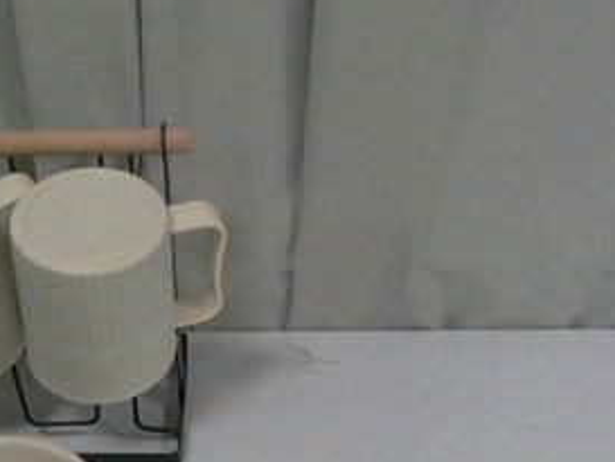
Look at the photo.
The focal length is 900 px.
The spot at pixel (510, 199) has a depth from the camera of 580 millimeters.
In camera coordinates, the spot at pixel (607, 57) has a depth of 538 millimeters.
Going straight from the spot at pixel (607, 57) to the spot at pixel (172, 339) covers 292 millimeters.
Judging by eye, the spot at pixel (147, 325) is 436 millimeters from the camera.
Measured in 3D, the distance from the spot at pixel (510, 199) to the spot at pixel (147, 325) is 258 millimeters.
Of the spot at pixel (143, 379) and the spot at pixel (361, 395), the more remote from the camera is the spot at pixel (361, 395).
